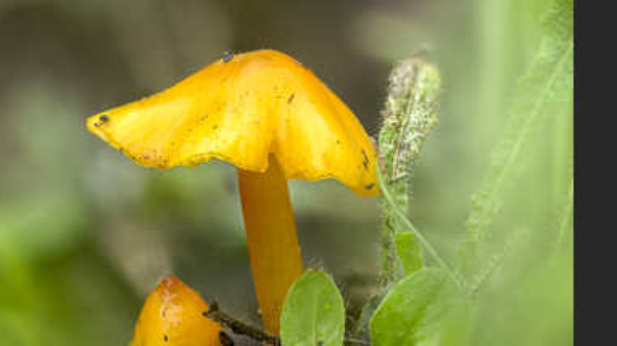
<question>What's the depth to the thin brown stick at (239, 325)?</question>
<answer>0.192 meters</answer>
